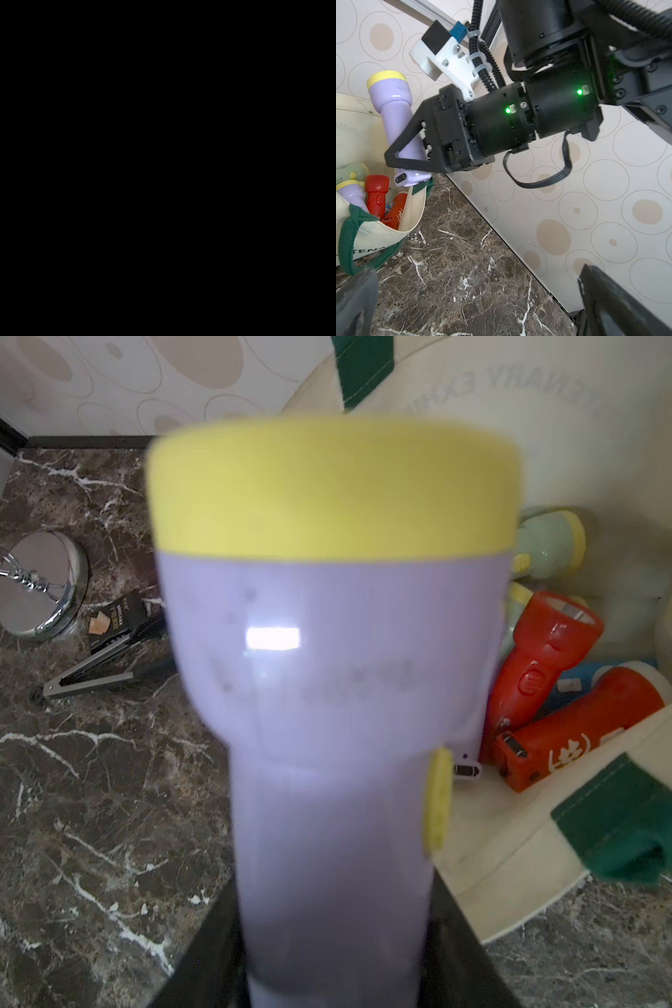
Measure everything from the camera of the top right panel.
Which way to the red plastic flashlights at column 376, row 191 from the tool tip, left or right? Left
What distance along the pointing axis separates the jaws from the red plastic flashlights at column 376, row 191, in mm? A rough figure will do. 273 mm
